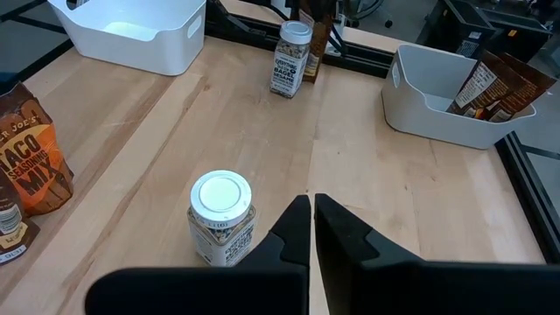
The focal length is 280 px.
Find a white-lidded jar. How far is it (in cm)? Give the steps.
Pixel: (222, 213)
Edges: (189, 224), (255, 212)
Size in the image = √((255 - 189)² + (224 - 212)²) = 67 px
Real size ≈ 5.2 cm
Depth = focal length · real size / size in the image = 280 · 5.2 / 67 = 21.7 cm
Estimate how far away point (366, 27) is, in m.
2.66
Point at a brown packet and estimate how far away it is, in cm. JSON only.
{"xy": [33, 166], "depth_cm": 25.0}
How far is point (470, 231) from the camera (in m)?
0.35
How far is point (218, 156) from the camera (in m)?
0.36
